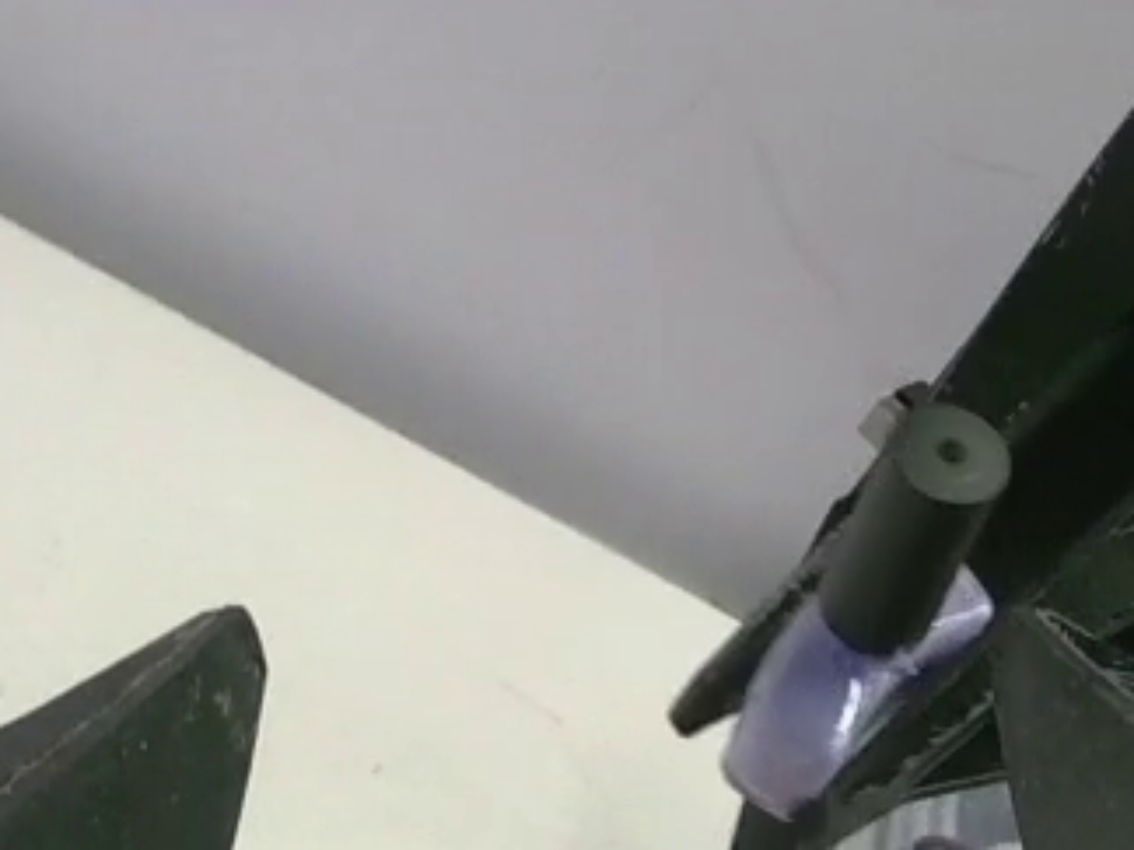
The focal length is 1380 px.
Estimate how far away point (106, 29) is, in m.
0.793
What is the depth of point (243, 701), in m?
0.145
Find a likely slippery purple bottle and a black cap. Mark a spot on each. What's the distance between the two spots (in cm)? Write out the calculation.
Likely slippery purple bottle: at (901, 606), depth ≈ 17.2 cm
Black cap: at (925, 501), depth ≈ 15.6 cm
Difference in the image plane ≈ 1.3 cm
Depth difference = 17.2 - 15.6 = 1.6 cm
Straight-line distance = sqrt(difference in the image plane^2 + depth difference^2) = sqrt(1.3^2 + 1.6^2) = 2.1 cm
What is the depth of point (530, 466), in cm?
88.4
